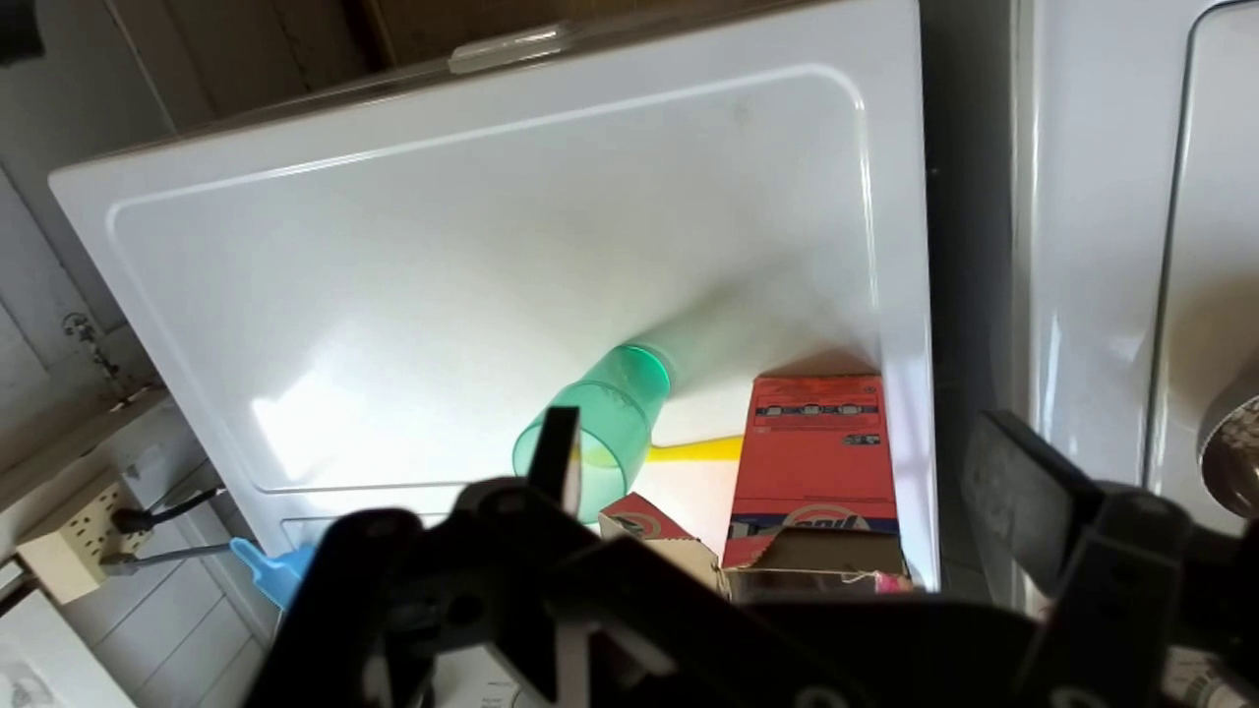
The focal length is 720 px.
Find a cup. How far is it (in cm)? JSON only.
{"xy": [618, 394], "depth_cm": 53.4}
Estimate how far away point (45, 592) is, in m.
0.752
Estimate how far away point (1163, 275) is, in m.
0.497
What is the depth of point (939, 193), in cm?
69.5
